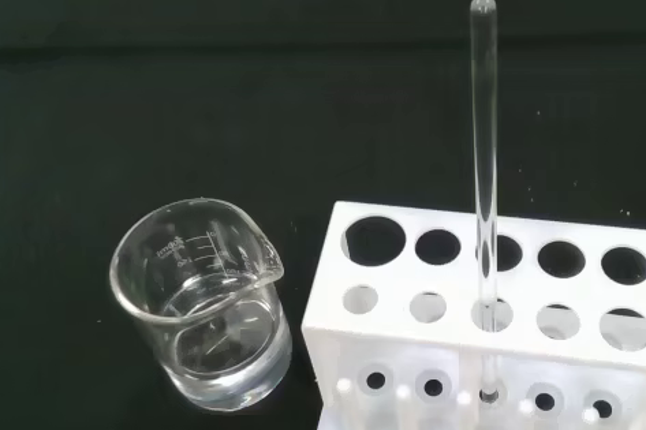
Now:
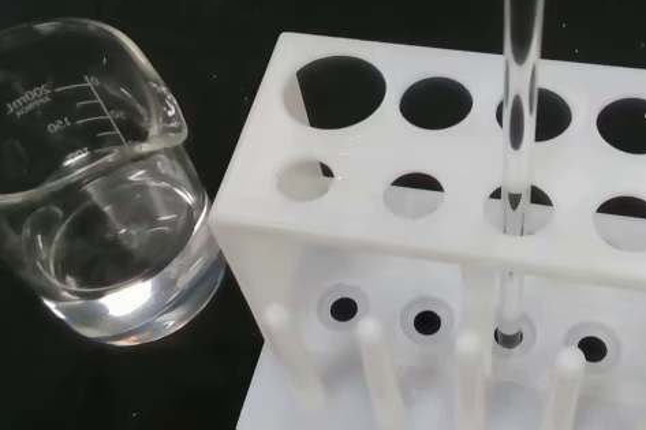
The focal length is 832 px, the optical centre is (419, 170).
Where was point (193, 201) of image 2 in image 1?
[270, 309]
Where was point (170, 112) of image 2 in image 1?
[271, 258]
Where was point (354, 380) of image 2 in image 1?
[387, 428]
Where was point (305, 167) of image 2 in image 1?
[359, 291]
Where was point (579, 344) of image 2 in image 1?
[536, 399]
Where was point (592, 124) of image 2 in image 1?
[534, 259]
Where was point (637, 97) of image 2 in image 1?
[562, 240]
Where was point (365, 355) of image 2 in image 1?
[399, 409]
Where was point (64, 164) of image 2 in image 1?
[185, 285]
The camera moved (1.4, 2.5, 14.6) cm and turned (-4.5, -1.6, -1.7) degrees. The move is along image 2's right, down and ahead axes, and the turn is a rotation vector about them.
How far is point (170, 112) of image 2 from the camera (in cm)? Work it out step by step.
Match in image 1: (271, 258)
Lens distortion: small
Corrected for the turn = (271, 258) rotated by (4.5, 1.6, 1.7) degrees = (294, 188)
Shift in x = 294 − 170 = 124 px
Pixels from centre = 294 − 419 = -125 px
Depth = (focal length × move right − pixels from centre × move ahead) ÷ shift = (832 × 1.4 − (-125) × 14.6) ÷ 124 = (1164.8 − (-1825)) ÷ 124 = 2989.8 ÷ 124 = 24.1 cm
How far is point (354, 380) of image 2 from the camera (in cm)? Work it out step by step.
Match in image 1: (387, 428)
Lens distortion: small
Corrected for the turn = (387, 428) rotated by (4.5, 1.6, 1.7) degrees = (404, 357)
Shift in x = 404 − 354 = 50 px
Pixels from centre = 404 − 419 = -15 px
Depth = (focal length × move right − pixels from centre × move ahead) ÷ shift = (832 × 1.4 − (-15) × 14.6) ÷ 50 = (1164.8 − (-219)) ÷ 50 = 1383.8 ÷ 50 = 27.7 cm
